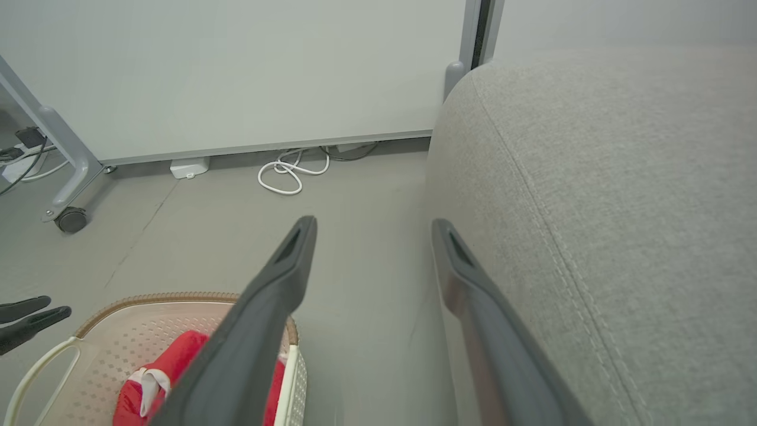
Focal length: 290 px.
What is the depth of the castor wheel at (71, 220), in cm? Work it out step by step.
True span ≈ 6.9 cm
Edges: (60, 230), (84, 209)
Apparent span = sqrt((84 - 60)^2 + (230 - 209)^2) = 32 px
Depth = focal length * true span / apparent span = 290 * 6.9 / 32 = 62.5 cm
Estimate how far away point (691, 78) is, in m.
0.24
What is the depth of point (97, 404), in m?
0.35
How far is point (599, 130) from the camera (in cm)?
20.7
